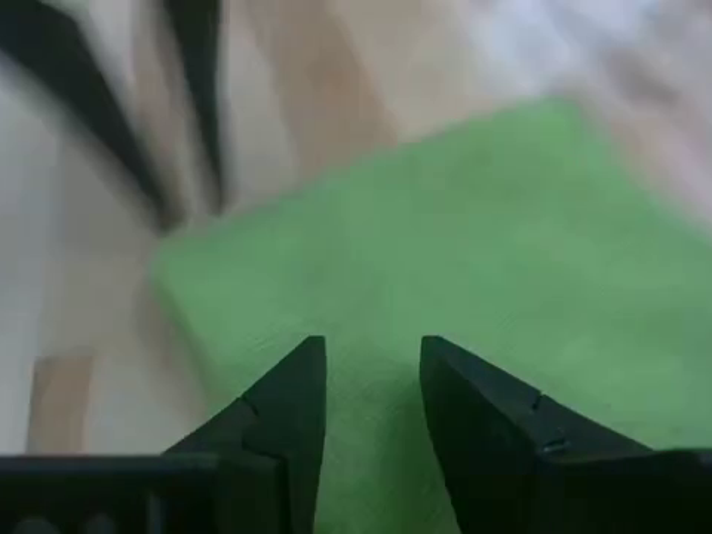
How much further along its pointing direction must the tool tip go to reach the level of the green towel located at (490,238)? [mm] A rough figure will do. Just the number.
64

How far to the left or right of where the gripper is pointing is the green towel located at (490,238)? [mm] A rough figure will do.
45 right

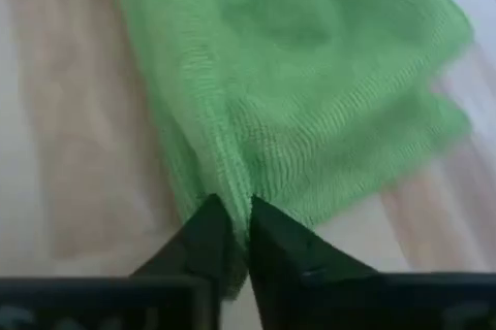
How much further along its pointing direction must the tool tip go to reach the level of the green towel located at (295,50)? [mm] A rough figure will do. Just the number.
62

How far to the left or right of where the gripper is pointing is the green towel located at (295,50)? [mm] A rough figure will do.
32 right

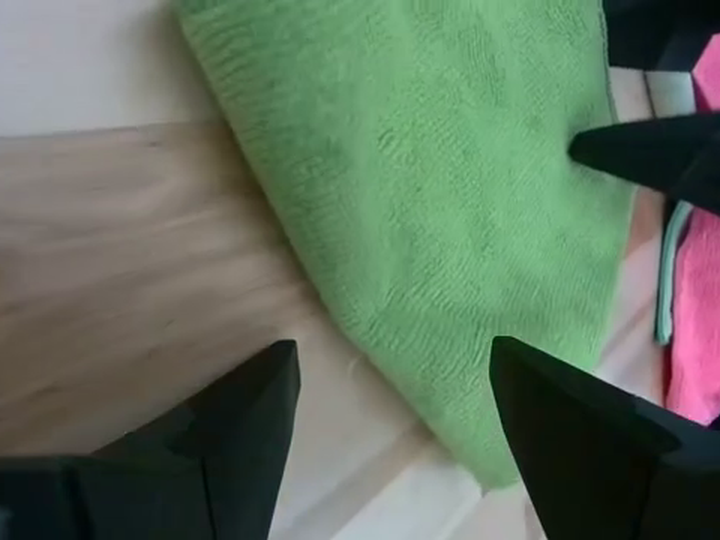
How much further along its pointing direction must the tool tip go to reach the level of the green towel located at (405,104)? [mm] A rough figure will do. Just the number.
28

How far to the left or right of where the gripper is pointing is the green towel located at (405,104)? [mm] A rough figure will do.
5 right

